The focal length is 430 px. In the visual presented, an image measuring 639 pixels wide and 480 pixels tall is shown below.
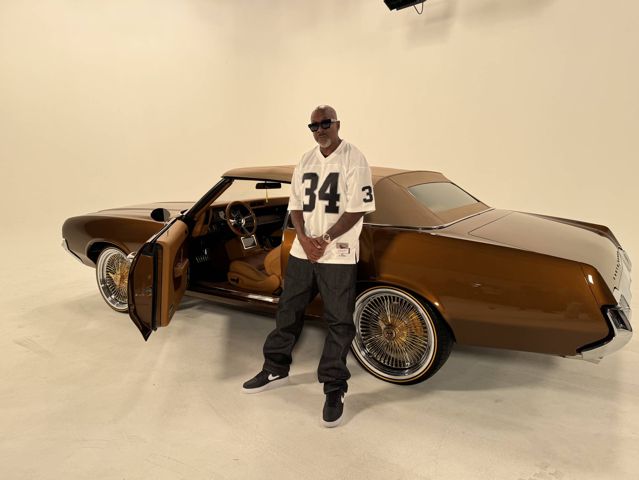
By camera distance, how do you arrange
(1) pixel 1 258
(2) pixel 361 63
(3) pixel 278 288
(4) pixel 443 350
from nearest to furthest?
1. (4) pixel 443 350
2. (3) pixel 278 288
3. (1) pixel 1 258
4. (2) pixel 361 63

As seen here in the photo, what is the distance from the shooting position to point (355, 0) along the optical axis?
691 cm

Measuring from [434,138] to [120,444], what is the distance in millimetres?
5732

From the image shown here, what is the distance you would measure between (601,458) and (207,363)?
7.56 ft

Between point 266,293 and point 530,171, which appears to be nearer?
point 266,293

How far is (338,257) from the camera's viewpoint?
2.33 meters

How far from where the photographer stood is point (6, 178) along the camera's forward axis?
784 centimetres

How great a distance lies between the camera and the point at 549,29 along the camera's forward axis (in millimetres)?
5604

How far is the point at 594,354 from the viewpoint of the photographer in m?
2.09

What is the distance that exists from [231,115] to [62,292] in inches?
184

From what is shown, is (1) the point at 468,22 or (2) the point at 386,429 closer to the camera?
(2) the point at 386,429

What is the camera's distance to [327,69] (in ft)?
24.0

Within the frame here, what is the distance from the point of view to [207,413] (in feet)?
7.86

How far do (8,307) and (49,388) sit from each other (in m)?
1.85

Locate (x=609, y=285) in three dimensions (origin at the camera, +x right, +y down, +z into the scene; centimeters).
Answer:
(143, 22, 213)

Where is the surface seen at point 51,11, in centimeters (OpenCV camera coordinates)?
(-462, -393, 752)

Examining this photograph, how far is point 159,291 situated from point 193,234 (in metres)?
0.82

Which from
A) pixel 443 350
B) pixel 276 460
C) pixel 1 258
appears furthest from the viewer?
pixel 1 258

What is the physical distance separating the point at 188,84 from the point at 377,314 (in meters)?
6.91

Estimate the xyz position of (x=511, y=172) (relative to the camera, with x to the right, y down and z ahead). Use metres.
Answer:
(2.71, -0.96, 6.09)

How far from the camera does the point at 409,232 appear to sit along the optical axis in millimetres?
2513

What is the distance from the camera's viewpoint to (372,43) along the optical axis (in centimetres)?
685

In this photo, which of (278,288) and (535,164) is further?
(535,164)
